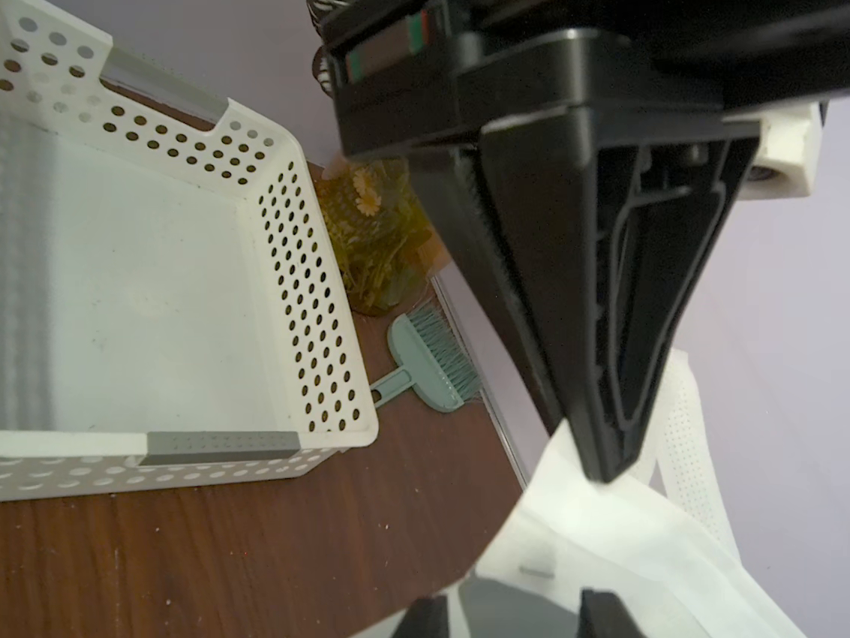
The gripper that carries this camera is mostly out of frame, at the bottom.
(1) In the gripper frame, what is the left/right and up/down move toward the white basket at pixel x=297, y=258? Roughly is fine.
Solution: 18 cm left, then 6 cm down
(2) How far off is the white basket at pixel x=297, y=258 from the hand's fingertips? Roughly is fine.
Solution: approx. 42 cm
